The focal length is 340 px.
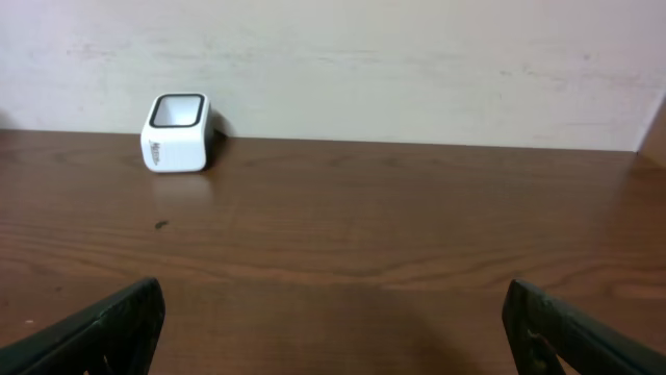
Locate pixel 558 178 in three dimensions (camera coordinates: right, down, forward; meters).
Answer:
(0.349, -0.011, 0.512)

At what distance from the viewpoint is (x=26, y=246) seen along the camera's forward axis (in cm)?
35.3

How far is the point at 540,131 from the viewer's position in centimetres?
59.2

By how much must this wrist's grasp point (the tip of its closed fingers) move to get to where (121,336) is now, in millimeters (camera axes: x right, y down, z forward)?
(-49, 0, -17)

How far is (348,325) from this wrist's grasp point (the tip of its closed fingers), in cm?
20.4

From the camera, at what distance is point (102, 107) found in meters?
0.600

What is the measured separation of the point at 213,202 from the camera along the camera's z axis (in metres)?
0.433

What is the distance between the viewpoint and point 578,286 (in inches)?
12.70

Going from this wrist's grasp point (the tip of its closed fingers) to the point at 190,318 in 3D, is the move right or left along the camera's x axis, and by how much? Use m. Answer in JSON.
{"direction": "left", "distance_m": 0.117}

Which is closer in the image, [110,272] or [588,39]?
[110,272]

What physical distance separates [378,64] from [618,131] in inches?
17.43

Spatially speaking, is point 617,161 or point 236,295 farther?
point 617,161

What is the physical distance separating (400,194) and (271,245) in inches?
7.59

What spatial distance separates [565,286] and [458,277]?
3.99 inches

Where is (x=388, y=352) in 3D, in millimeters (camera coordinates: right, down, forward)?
(46, 129, 261)

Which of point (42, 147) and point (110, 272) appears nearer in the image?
point (110, 272)

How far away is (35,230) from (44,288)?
10.7 centimetres

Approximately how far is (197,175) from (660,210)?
633 mm

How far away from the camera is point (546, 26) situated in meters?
0.508

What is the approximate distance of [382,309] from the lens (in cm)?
29.5

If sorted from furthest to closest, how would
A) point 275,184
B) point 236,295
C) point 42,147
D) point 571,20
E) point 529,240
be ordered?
point 42,147 > point 571,20 > point 275,184 > point 529,240 > point 236,295

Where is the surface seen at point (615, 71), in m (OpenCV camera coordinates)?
(0.459, -0.184, 0.537)

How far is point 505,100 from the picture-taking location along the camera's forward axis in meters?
0.567

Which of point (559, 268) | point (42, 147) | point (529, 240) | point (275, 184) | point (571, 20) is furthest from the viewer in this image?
point (42, 147)

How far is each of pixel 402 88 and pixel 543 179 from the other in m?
0.261

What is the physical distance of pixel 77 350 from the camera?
66mm

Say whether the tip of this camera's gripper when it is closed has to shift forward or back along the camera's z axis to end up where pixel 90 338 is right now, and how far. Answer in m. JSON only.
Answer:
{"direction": "back", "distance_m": 0.025}
